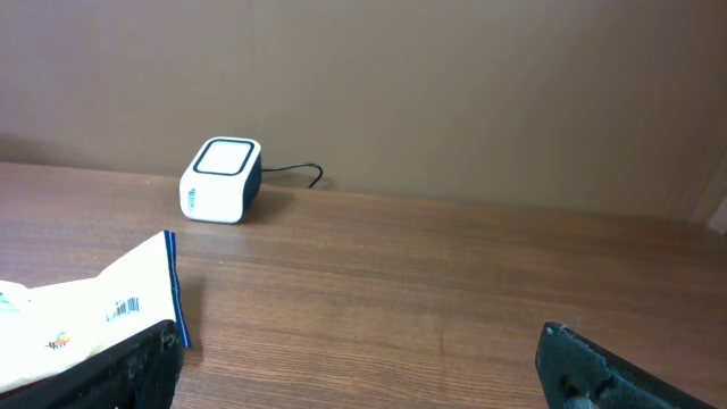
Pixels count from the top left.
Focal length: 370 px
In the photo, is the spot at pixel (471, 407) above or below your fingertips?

The spot at pixel (471, 407) appears below the fingertips in the photo.

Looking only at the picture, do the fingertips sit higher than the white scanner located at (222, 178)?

No.

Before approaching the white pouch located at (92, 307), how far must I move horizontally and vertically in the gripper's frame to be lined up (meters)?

The alignment correction needed for the white pouch located at (92, 307) in the end effector's frame is 0.250 meters to the left and 0.158 meters down.

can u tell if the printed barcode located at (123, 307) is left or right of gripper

Easy: left.

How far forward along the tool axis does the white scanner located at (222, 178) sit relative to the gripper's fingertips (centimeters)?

39.2 centimeters along the approach axis.

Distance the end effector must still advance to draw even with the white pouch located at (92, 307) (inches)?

Something like 7.7 inches.

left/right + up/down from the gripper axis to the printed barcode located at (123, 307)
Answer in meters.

Shift 0.216 meters to the left and 0.152 meters down.

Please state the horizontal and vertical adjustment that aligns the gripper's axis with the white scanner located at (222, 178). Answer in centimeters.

To center the white scanner located at (222, 178) on the tool axis, the gripper moves 18.9 centimeters to the left and 10.5 centimeters down.

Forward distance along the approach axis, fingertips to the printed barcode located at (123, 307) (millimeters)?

189 millimeters or so.

